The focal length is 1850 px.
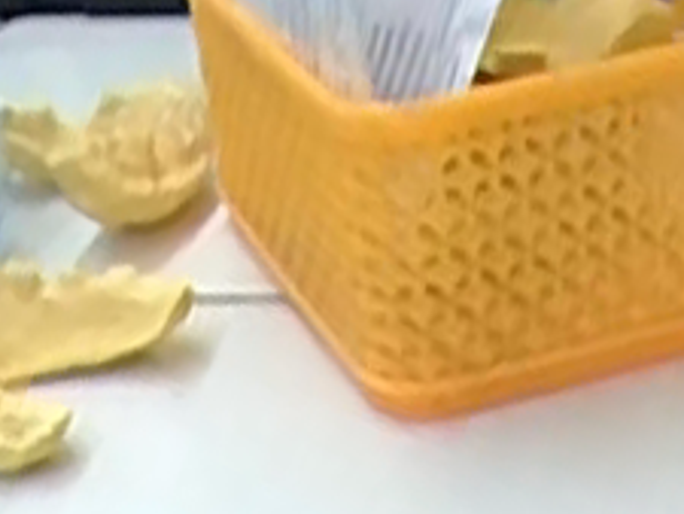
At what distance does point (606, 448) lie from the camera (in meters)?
0.35

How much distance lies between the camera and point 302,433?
14.23 inches

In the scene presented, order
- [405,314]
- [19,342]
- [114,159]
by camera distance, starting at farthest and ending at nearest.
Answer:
1. [114,159]
2. [19,342]
3. [405,314]

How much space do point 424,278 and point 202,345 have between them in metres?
0.07

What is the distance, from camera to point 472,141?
0.33 meters

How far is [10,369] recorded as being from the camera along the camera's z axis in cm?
38.3

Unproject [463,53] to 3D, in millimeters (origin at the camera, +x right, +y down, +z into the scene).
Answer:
(23, -39, 349)

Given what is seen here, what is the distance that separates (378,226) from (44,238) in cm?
14.4

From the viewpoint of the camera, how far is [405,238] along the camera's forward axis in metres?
0.34

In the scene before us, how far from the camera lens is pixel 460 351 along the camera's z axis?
1.134 feet

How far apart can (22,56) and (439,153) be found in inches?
12.00

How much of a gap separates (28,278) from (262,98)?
0.205ft

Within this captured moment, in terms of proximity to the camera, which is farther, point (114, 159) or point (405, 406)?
point (114, 159)

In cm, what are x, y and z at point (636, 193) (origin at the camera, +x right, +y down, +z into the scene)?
(5.5, -1.2, 34.5)

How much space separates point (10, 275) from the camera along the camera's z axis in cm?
38.8

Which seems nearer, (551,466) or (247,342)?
(551,466)

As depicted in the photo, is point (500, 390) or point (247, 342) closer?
point (500, 390)

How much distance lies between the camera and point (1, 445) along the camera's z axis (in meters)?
0.35

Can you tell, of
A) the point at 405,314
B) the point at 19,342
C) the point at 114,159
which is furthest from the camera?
the point at 114,159

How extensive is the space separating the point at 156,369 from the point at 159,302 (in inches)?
0.68

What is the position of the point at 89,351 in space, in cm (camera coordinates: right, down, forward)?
(-5.1, 1.9, 37.9)

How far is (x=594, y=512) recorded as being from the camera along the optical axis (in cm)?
35.0

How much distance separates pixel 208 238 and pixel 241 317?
4.0 centimetres
